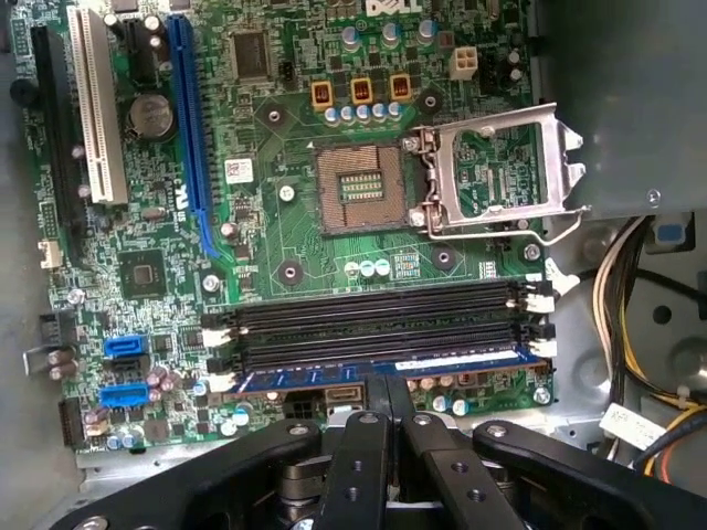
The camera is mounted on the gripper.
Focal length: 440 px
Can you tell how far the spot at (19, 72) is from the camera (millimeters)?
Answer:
202 millimeters
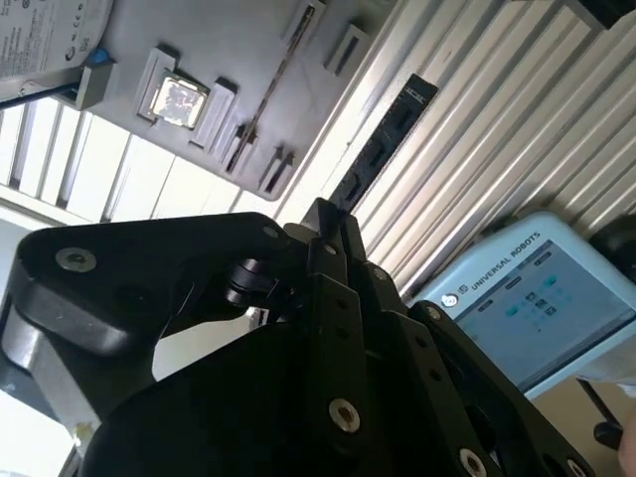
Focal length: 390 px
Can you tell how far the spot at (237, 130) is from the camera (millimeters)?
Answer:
317 millimeters
